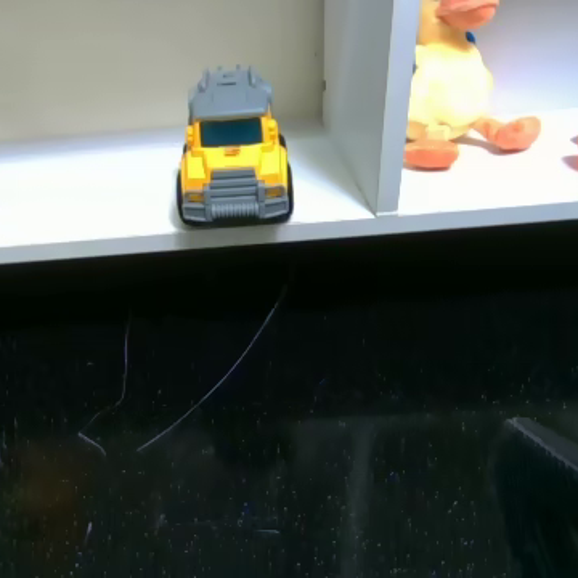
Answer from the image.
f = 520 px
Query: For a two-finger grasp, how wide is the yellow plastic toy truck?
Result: Approximately 5.7 cm
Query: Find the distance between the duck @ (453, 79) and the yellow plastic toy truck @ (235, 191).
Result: Approximately 18.0 cm
